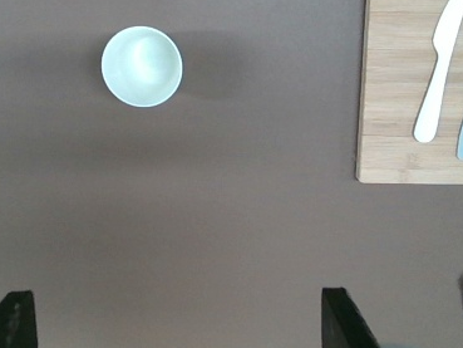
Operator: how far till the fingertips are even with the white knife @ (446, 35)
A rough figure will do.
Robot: 35 centimetres
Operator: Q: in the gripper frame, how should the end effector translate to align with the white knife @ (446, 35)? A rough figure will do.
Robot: Right: 26 centimetres, then up: 11 centimetres
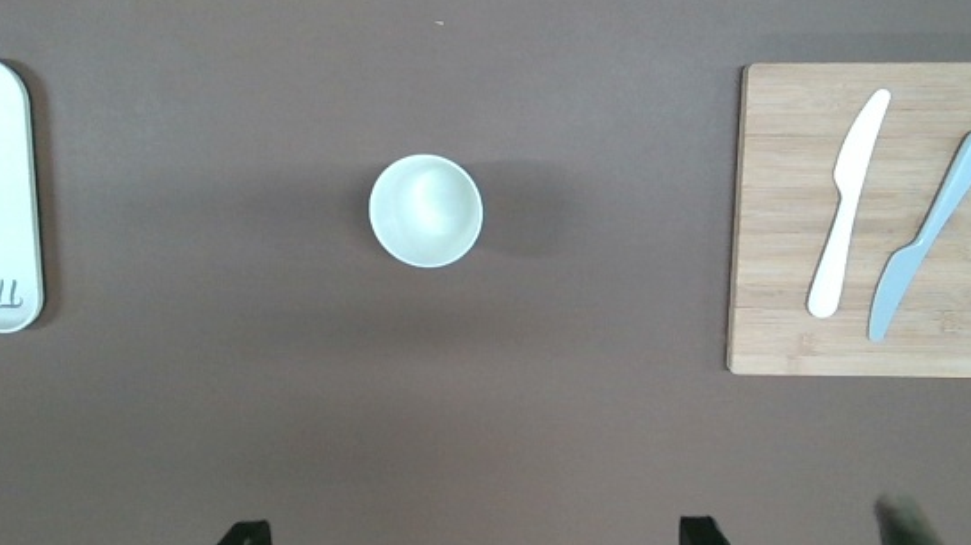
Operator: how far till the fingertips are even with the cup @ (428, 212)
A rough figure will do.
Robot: 39 centimetres
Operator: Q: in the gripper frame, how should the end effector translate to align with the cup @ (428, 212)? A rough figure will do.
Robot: Left: 6 centimetres, then up: 7 centimetres
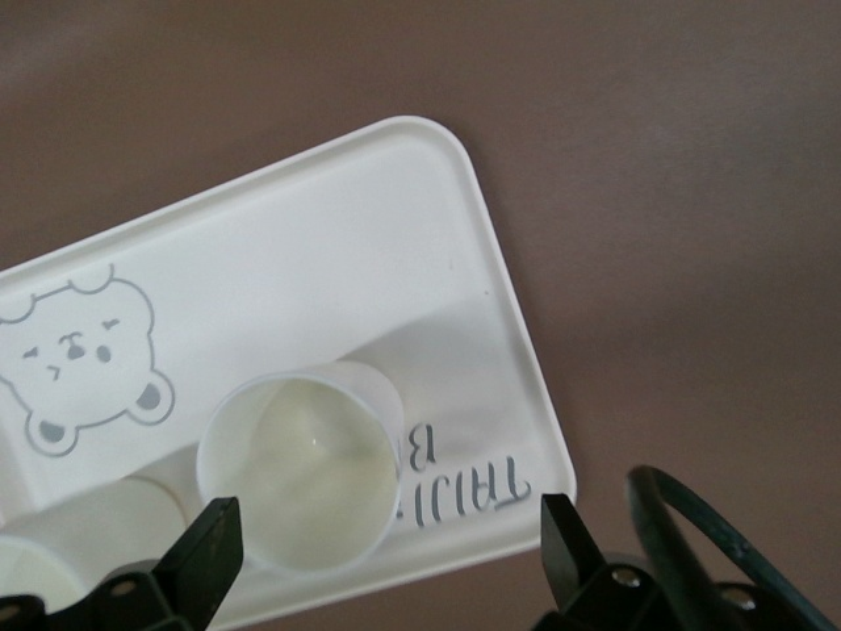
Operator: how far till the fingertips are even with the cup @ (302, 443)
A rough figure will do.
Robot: 9 centimetres
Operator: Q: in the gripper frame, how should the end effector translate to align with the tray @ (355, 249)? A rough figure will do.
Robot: Left: 2 centimetres, then up: 8 centimetres
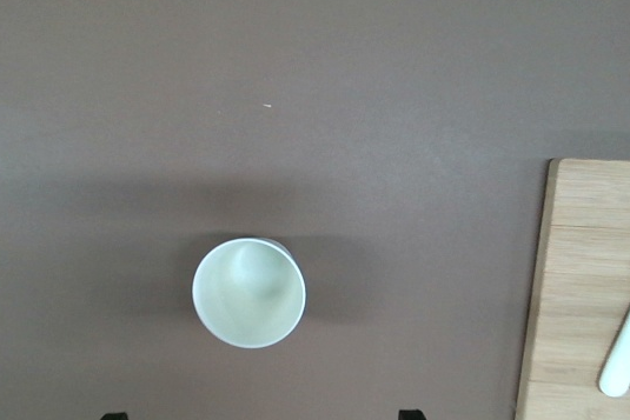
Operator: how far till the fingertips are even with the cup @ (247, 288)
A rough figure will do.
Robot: 23 centimetres
